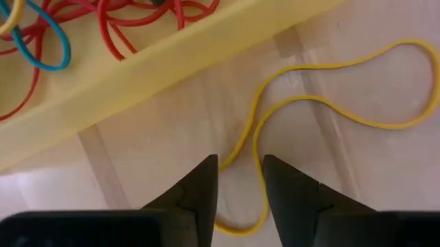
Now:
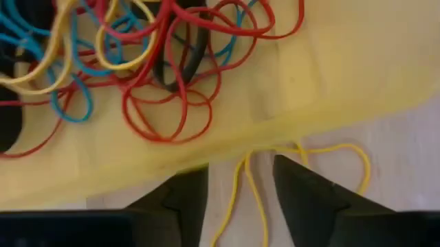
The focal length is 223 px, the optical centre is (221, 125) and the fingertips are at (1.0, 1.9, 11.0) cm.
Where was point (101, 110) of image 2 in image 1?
[82, 52]
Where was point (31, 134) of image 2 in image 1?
[7, 95]
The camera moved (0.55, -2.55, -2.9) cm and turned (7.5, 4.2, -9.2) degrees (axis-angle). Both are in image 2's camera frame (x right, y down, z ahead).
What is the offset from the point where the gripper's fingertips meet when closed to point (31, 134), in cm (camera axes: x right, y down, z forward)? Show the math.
Match in image 1: (7, 95)
Lens distortion: small
With the camera's turn undone = (7, 95) rotated by (-7.5, -4.2, 9.2) degrees = (-16, 86)
Disparity in y = 86 − 134 = -48 px
Pixels from centre = 86 − 125 = -39 px
Depth = (focal length × move down − pixels from centre × move ahead) / disparity = (223 × (-2.55) − (-39) × (-2.9)) / (-48) = (-568.65 − 113.1) / (-48) = -681.75 / (-48) = 14.2 cm
Right of the camera ≈ -12.3 cm
Down from the camera ≈ 0.6 cm
From the fingertips = (right, down, depth) − fingertips = (-12.3, 0.6, 14.2) − (1.0, 1.9, 11.0) = (-13.3, -1.3, 3.2) cm
Is that point where the fingertips would close? no
